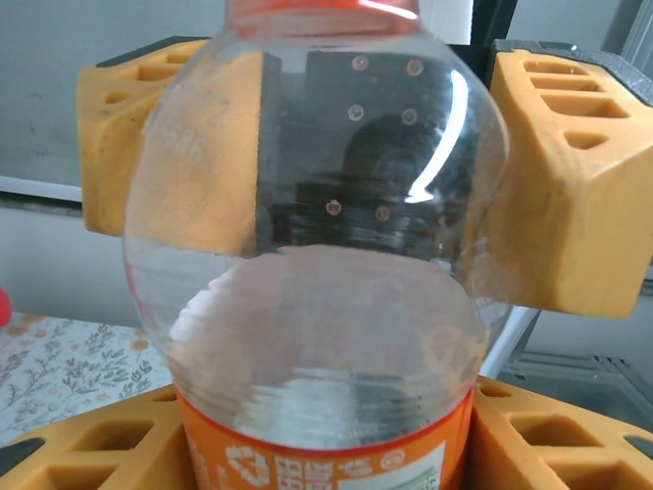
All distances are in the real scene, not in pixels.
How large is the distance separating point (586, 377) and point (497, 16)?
831 mm

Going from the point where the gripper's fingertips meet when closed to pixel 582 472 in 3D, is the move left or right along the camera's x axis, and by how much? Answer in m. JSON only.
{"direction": "right", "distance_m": 0.036}

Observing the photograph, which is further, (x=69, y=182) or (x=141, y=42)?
(x=69, y=182)

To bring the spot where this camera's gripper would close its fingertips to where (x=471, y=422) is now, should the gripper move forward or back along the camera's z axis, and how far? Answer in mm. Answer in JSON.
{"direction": "back", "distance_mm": 23}

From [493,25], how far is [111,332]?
723mm

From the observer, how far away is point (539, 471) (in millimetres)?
54

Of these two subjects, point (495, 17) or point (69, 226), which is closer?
point (495, 17)

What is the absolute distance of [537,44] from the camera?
0.313 feet

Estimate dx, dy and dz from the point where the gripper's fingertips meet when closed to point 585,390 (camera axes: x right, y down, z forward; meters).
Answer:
(0.501, 0.243, 0.667)

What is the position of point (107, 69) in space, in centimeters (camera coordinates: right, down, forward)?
(-4.1, -3.3, 7.6)

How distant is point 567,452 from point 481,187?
42mm

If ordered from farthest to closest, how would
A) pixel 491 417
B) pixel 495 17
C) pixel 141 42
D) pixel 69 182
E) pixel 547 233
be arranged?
pixel 69 182
pixel 141 42
pixel 495 17
pixel 491 417
pixel 547 233

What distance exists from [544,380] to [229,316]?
2.836 feet

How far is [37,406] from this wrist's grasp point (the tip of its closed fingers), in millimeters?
618

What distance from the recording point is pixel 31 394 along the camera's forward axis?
1.816 feet

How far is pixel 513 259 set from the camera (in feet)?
0.171

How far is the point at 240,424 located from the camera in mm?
55

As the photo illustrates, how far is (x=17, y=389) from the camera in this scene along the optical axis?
22.01 inches

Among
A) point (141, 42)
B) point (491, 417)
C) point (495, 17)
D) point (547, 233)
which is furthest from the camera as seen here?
point (141, 42)

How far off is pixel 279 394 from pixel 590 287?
0.042 m

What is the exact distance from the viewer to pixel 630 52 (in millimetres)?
596

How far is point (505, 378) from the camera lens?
745 mm

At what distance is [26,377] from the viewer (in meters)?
0.580

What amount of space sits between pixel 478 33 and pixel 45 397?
0.665 metres

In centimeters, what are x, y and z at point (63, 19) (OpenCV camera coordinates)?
(-40.0, -34.9, 61.6)

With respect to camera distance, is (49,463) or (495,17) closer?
(49,463)

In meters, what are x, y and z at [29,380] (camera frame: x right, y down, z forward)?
(-0.424, 0.195, 0.575)
